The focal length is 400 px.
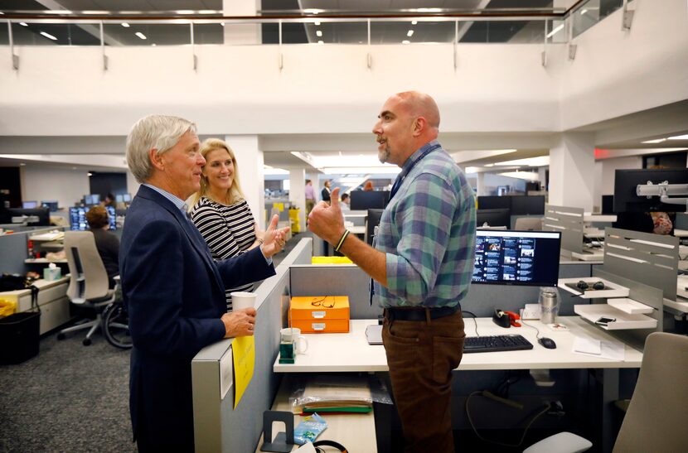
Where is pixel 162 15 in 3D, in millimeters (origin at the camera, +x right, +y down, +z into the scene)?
(-1932, -2244, 4281)

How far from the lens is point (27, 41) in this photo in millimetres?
4461

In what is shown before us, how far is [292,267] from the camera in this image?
2088 mm

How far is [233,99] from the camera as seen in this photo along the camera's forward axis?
4582mm

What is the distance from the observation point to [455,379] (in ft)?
7.34

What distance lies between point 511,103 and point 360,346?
3.86 m

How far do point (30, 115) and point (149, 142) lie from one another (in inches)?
189

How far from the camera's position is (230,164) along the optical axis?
70.6 inches

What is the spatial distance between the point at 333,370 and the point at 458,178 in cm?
91

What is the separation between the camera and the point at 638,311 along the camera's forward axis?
1.71m

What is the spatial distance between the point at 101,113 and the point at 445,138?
4.10 metres

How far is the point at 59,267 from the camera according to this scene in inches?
167

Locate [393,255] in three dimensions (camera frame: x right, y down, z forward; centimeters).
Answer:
(12, 7, 101)

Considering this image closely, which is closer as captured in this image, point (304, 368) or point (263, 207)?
point (304, 368)

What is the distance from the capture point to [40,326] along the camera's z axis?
3584mm

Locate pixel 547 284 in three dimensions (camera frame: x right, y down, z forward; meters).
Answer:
(0.99, 0.28, 1.96)

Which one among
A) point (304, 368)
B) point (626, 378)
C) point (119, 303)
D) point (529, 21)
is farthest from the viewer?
point (529, 21)

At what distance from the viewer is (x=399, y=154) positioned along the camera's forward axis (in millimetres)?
1229

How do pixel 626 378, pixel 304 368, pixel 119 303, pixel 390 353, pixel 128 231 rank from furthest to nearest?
1. pixel 119 303
2. pixel 626 378
3. pixel 304 368
4. pixel 390 353
5. pixel 128 231

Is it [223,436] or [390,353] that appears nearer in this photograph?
[223,436]

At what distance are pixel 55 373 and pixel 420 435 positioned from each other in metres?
3.01

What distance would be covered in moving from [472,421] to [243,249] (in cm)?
160
